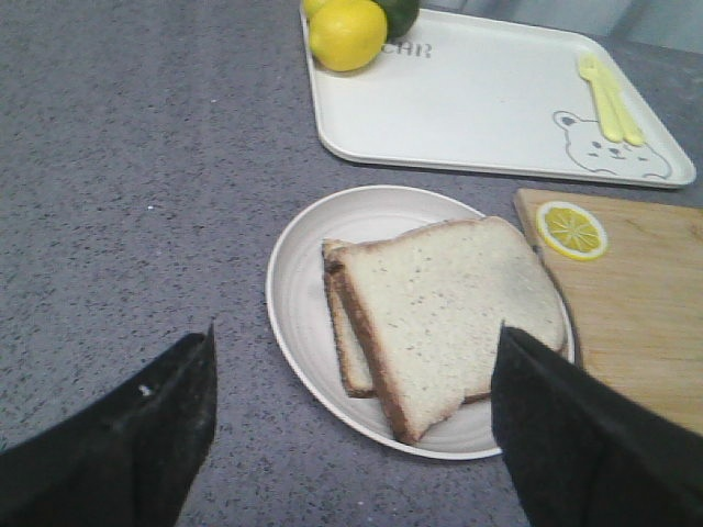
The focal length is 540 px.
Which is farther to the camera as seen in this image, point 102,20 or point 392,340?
point 102,20

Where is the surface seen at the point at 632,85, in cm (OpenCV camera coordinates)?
(31.9, -17.6, 62.0)

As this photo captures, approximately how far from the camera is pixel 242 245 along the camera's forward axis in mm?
371

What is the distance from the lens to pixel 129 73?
1.520ft

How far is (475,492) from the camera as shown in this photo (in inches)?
11.78

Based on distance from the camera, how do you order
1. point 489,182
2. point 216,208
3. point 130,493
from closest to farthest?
point 130,493 → point 216,208 → point 489,182

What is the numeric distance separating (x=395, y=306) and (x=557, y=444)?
231mm

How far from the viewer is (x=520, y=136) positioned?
536mm

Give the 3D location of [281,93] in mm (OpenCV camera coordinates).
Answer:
(-64, -132, 491)

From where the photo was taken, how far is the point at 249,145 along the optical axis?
1.436 feet

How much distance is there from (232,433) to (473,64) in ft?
1.573

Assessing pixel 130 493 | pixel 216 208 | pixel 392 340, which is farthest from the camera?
pixel 216 208

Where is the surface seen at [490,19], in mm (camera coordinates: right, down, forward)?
(180, -287, 708)

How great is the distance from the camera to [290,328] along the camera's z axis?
1.072 feet

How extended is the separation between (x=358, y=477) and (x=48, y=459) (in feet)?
0.818

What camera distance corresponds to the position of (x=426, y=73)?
0.572 metres

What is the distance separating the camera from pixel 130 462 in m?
0.075

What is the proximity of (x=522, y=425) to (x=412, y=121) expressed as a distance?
44.1cm

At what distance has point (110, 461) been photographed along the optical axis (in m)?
0.071

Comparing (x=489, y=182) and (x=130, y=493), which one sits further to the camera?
(x=489, y=182)

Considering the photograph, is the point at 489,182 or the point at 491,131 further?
the point at 491,131

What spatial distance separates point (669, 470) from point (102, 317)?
1.020 feet

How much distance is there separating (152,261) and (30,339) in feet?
0.262
